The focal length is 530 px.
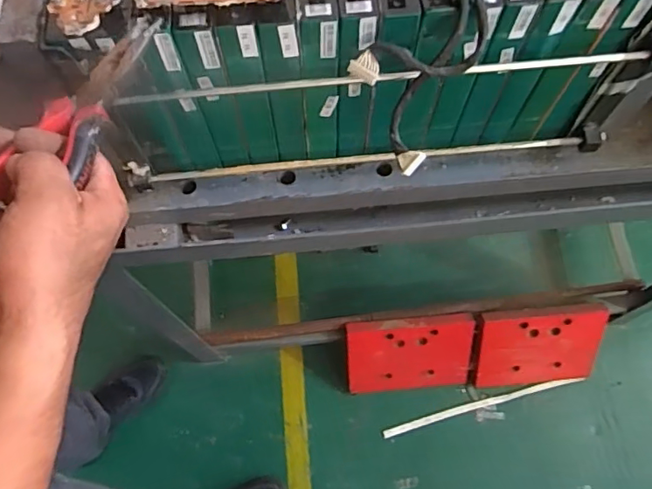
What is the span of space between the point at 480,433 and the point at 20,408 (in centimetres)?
108.6

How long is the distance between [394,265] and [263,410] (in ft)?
1.58

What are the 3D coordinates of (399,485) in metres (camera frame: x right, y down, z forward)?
(0.158, 0.517, 1.140)

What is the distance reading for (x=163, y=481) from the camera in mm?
1118

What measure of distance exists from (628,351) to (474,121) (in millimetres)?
952

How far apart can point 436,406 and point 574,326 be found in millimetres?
346

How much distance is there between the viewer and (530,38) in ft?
1.46

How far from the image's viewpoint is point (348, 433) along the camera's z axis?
1195 millimetres

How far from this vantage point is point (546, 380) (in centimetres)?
119.3

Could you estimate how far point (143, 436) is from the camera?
3.900 ft

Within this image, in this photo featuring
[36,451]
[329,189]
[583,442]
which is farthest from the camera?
[583,442]

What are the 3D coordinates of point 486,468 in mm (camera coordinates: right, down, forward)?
(343, 480, 1136)

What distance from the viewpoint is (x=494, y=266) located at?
1.34m

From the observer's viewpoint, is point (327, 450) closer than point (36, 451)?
No

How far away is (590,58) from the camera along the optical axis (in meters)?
0.44

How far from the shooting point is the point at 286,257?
1.36 meters

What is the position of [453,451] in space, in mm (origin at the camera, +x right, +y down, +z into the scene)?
(278, 452, 1162)

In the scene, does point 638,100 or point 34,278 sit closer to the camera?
point 34,278

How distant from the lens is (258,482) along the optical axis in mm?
1120

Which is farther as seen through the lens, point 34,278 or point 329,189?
point 329,189

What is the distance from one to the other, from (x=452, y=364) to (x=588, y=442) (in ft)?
1.05

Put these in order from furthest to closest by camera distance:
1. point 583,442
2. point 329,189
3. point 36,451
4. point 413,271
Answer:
point 413,271 > point 583,442 > point 329,189 > point 36,451

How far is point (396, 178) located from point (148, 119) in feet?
0.90
